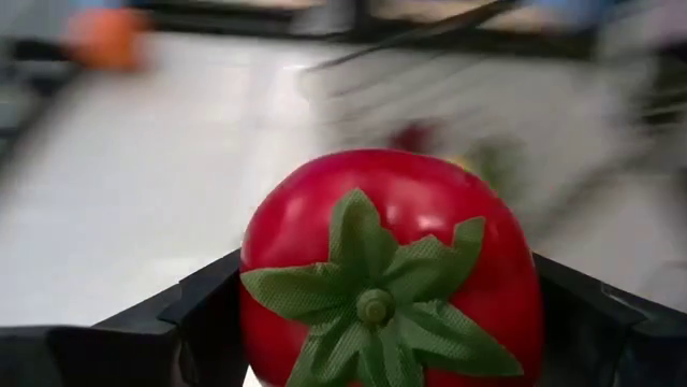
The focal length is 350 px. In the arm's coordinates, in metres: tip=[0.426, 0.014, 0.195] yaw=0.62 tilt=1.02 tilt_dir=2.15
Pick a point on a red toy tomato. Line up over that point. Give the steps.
Red toy tomato: at (388, 258)
Going straight down, the gripper lands at: (378, 257)
Offset right in the image ≈ -0.005 m (measured in the arm's xy plane; from this camera angle, the point appears right of the landing spot)
Offset up in the image ≈ -0.022 m
Image right, in the arm's axes = (cos(yaw), sin(yaw)) = (cos(0.62), sin(0.62)) = (0.814, 0.581)
Image up, in the arm's axes = (-sin(yaw), cos(yaw)) = (-0.581, 0.814)
Move = offset right × image right + offset up × image up = -0.005 × (0.814, 0.581) + (-0.022) × (-0.581, 0.814) = (0.009, -0.021) m
New position = tip + move = (0.426, 0.014) + (0.009, -0.021) = (0.435, -0.007) m
Length of the move = √(0.009² + (-0.021)²) = 0.023 m
Already lined up (within 0.02 m)? 0.023 ≥ 0.02, so no
